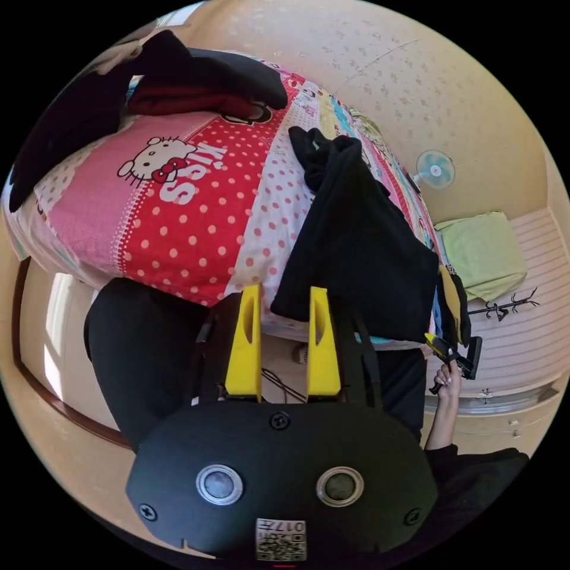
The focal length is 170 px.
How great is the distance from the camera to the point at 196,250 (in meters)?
0.15

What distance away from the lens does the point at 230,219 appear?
16.1 cm

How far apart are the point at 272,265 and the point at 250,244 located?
0.111 ft

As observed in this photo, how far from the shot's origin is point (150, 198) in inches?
4.67

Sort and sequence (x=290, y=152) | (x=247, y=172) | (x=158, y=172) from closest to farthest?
(x=158, y=172)
(x=247, y=172)
(x=290, y=152)

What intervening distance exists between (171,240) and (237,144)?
18.0cm

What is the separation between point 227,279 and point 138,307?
106mm

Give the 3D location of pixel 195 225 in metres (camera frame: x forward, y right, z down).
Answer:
(0.143, -0.091, -0.063)

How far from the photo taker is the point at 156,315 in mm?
146

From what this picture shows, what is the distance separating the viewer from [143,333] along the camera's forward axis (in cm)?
13.2

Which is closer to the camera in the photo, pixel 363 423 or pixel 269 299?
pixel 363 423

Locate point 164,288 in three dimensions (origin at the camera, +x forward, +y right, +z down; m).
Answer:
(0.153, -0.134, -0.001)

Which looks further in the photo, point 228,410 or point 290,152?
point 290,152

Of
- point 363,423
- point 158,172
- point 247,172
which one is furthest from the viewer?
point 247,172

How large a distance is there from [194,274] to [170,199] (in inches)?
3.23

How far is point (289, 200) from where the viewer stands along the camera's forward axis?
8.31 inches

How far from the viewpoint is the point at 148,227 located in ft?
0.40

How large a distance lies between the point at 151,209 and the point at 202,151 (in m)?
0.11

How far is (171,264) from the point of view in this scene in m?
0.14

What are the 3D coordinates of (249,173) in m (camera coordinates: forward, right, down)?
(0.184, -0.050, -0.150)

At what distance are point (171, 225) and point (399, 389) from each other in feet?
2.11

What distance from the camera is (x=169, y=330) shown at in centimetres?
15.1
